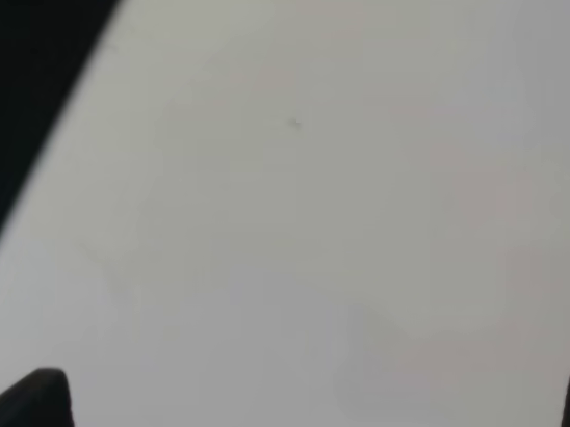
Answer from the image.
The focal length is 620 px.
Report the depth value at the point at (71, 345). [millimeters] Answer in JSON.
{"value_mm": 352}
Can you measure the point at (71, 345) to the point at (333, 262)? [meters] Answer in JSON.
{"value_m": 0.156}
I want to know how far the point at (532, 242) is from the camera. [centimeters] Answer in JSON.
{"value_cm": 38.7}
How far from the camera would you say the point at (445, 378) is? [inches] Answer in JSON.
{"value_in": 14.8}
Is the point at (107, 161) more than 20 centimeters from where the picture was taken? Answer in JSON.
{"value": true}
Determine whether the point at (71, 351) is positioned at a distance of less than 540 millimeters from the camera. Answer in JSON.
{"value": true}
